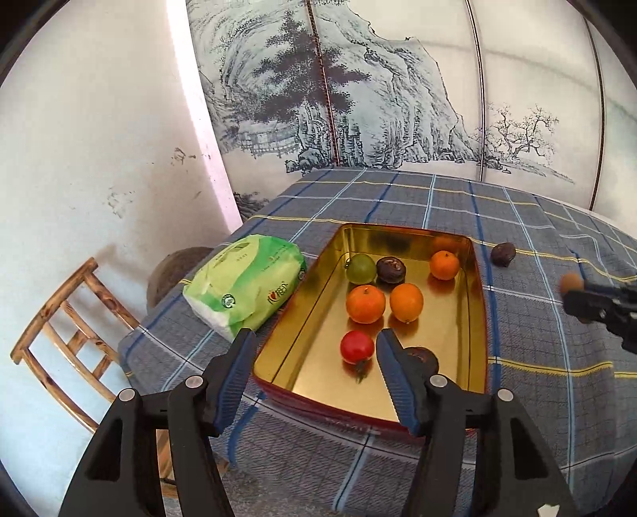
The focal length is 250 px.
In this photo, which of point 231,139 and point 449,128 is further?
point 231,139

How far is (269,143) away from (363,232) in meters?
0.681

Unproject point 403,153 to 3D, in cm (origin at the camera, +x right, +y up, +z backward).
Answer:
(27.7, 37.6, -69.3)

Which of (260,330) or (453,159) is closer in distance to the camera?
(260,330)

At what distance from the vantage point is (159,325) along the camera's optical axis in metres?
0.292

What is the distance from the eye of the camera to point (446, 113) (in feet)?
1.822

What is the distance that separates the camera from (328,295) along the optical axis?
0.296 metres

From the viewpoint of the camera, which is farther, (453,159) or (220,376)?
(453,159)

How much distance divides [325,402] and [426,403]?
5.93 inches

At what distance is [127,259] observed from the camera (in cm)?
68.4

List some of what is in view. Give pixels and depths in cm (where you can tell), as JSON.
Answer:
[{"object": "gold tin tray", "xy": [479, 317], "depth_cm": 18.6}, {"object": "wooden chair", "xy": [60, 337]}, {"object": "red tomato", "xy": [357, 346], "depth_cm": 20.3}, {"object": "dark fruit", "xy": [503, 254], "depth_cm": 26.9}, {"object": "green fruit", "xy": [361, 268], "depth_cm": 28.2}, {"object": "green tissue pack", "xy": [246, 286], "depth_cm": 25.5}]

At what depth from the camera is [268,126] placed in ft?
2.499

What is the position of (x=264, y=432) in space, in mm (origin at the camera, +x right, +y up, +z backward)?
(-45, -139, -173)

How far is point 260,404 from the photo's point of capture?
7.72 inches

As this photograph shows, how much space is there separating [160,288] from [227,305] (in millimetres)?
691

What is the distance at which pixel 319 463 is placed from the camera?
0.147 metres

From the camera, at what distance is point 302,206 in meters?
0.521
